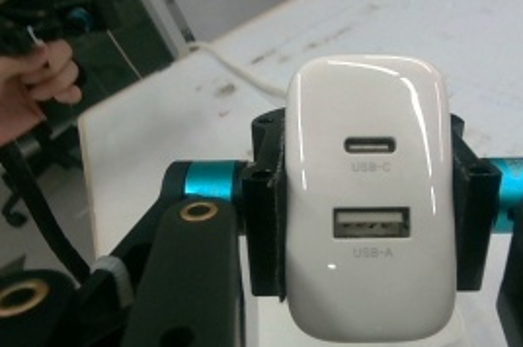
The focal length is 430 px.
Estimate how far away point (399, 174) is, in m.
0.086
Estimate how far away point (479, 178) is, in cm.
8.4
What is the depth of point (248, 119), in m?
0.411
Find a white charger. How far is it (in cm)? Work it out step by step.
Location: (369, 219)
Opposite edges: (370, 55), (370, 342)
Span in pixels = 342 − 55 = 287 px
True span ≈ 6.0 cm
Depth = focal length × true span ÷ span in pixels = 430 × 6.0 ÷ 287 = 9.0 cm
